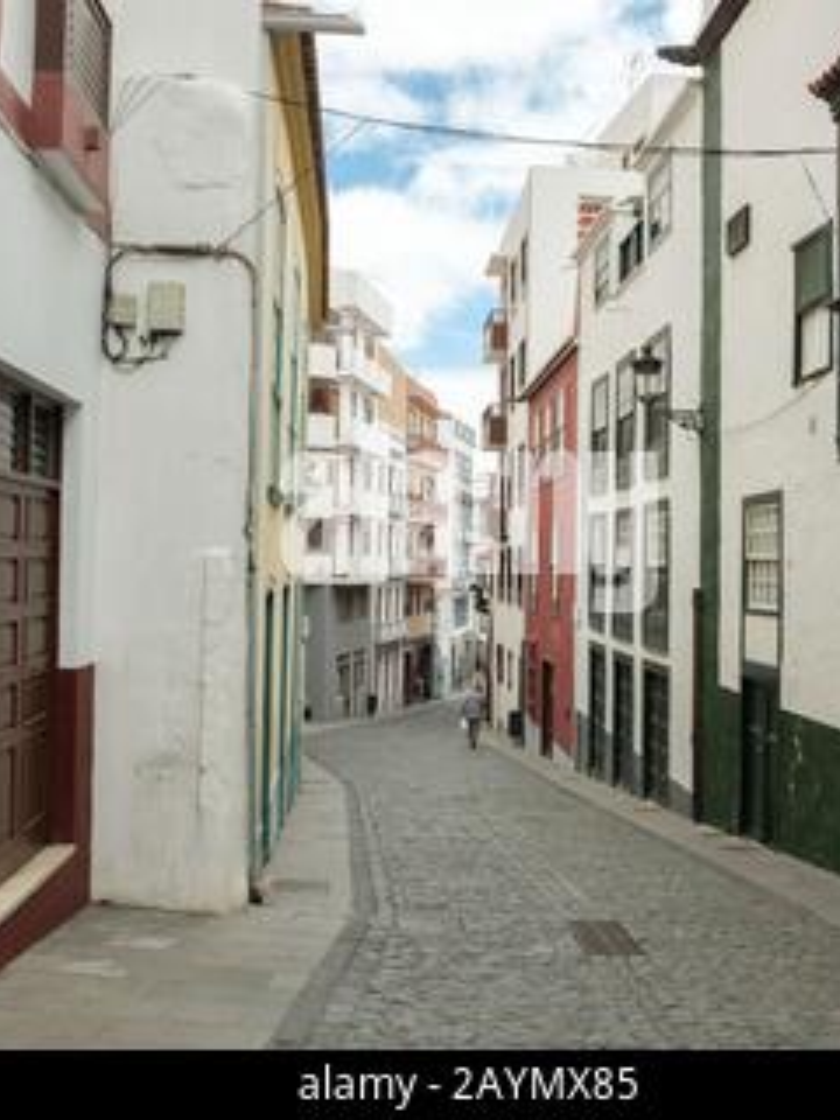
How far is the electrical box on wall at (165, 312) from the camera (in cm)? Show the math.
Edges: (165, 280), (165, 337)
True size ≈ 38.6 cm
Apparent size = 337 − 280 = 57 px
Focal length ≈ 1400 px
Depth = focal length × true size ÷ apparent size = 1400 × 38.6 ÷ 57 = 948.1 cm
